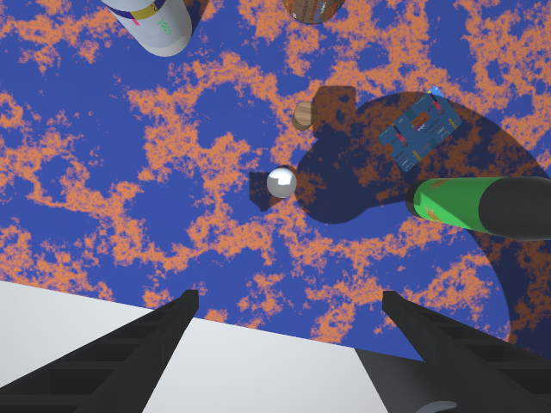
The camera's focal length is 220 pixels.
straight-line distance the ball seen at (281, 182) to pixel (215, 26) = 17.8 cm
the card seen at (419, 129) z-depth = 24.6 cm
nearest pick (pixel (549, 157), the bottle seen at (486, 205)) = the bottle seen at (486, 205)
